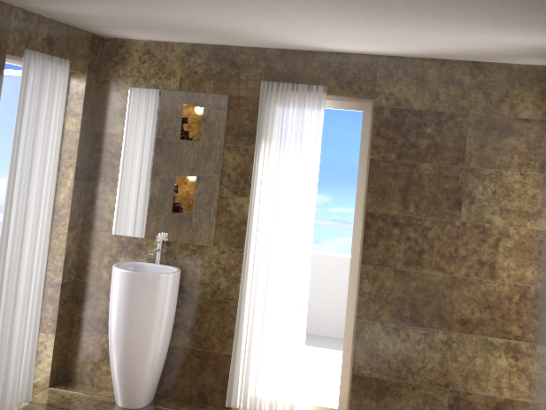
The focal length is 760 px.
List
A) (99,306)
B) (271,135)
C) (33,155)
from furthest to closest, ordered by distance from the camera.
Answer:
(99,306)
(271,135)
(33,155)

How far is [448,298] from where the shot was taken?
5.16 meters

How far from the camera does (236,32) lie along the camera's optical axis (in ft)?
15.6

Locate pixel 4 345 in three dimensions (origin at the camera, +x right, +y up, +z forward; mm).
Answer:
(-1629, -831, 4938)

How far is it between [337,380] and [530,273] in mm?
2120

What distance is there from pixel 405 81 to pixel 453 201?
2.82ft

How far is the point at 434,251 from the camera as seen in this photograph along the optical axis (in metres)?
5.16

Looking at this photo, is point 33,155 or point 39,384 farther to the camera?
point 39,384

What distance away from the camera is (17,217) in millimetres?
4834

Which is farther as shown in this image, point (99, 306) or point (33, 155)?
point (99, 306)

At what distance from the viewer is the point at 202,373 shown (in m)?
5.60

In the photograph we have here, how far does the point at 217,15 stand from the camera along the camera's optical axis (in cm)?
417

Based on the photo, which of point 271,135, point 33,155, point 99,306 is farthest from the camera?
point 99,306

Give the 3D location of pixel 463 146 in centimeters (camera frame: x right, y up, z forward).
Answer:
(127, 39, 508)

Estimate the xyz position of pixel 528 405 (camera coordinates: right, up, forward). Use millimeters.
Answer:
(1619, -1241, 5074)

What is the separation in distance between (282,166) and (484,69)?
153 centimetres

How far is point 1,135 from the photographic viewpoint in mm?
5579

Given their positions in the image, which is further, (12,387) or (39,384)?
(39,384)

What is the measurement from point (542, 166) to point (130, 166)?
2882 mm

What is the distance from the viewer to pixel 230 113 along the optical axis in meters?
5.46

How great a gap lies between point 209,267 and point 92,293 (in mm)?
906

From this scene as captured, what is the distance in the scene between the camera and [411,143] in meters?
5.16

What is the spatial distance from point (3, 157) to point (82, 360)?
1568 millimetres
